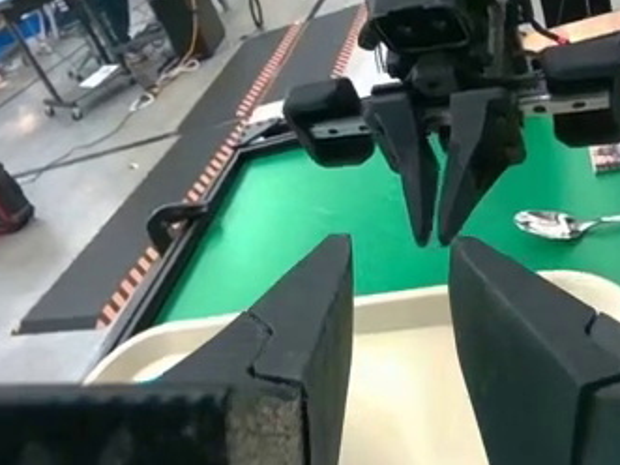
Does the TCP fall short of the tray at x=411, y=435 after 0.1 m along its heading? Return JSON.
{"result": true}
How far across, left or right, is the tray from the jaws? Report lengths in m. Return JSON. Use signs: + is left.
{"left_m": -0.037}
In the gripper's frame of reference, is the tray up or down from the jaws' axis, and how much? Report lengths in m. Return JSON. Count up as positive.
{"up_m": -0.304}
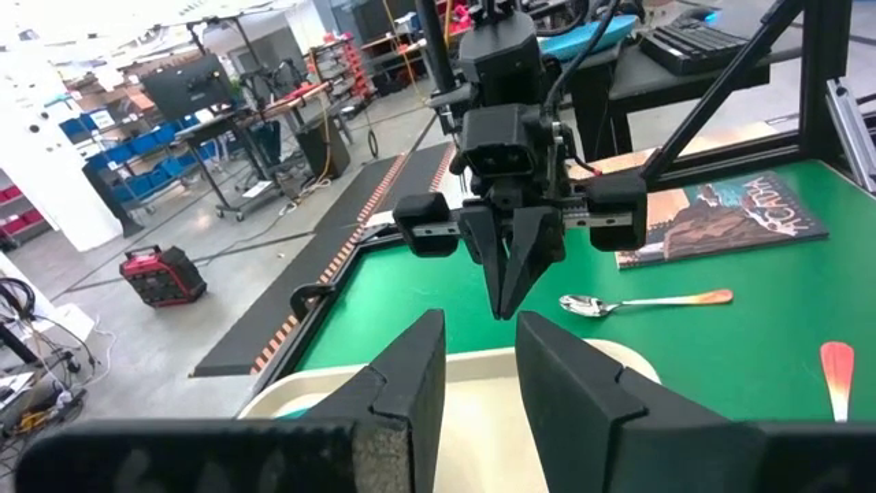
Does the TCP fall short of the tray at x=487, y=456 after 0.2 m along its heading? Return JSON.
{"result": true}
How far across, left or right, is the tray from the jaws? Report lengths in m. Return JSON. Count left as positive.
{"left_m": -0.037}
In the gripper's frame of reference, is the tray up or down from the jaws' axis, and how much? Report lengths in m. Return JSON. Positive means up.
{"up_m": -0.305}
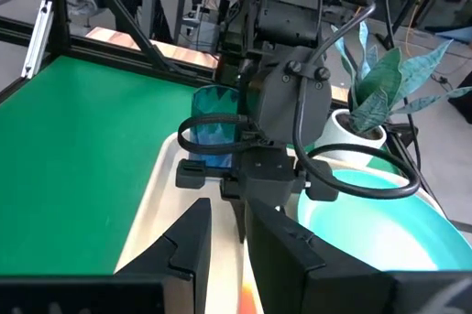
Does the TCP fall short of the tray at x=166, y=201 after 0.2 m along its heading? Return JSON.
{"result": true}
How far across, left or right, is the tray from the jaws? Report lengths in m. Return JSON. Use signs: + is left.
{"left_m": 0.066}
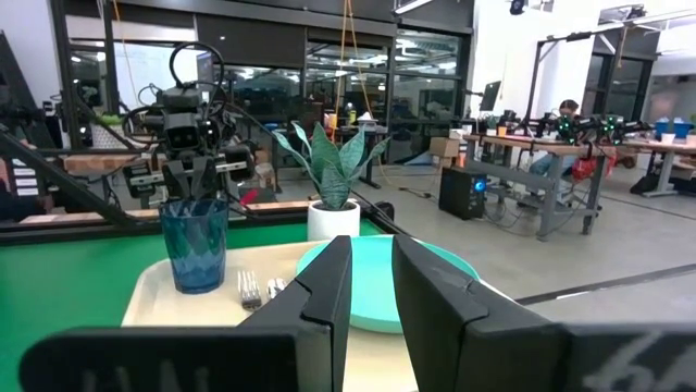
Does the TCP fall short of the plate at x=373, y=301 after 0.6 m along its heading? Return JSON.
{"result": false}
